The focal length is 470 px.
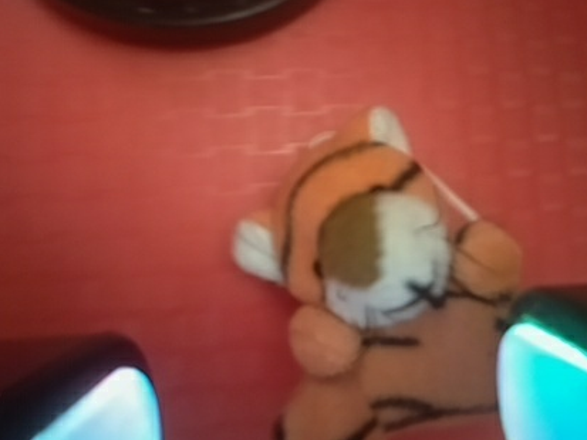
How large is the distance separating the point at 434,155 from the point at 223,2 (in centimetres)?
5.6

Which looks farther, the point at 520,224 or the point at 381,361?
the point at 520,224

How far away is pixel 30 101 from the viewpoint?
0.099 meters

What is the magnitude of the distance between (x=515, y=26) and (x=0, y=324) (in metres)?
0.133

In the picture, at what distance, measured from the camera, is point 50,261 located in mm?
99

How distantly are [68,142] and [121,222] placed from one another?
0.065 feet

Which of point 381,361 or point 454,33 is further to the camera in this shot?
point 454,33

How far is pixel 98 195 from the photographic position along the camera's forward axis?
0.100m

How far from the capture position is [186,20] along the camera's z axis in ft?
0.308

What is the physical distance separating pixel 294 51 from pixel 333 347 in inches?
2.51

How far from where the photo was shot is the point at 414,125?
105mm

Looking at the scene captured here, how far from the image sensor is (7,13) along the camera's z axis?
98 millimetres

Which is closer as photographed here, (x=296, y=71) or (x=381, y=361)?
(x=381, y=361)

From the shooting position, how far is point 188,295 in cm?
10.1

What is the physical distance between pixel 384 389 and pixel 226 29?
0.253 feet

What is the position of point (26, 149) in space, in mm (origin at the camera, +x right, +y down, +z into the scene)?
(-55, -14, 99)

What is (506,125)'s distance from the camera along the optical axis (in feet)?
0.348

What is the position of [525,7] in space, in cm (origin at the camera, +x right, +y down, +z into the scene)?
(5.7, -5.3, 10.8)

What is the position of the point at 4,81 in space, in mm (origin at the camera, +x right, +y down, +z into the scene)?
(-61, -29, 98)

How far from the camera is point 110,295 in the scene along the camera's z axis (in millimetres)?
99

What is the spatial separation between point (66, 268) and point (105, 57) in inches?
1.78
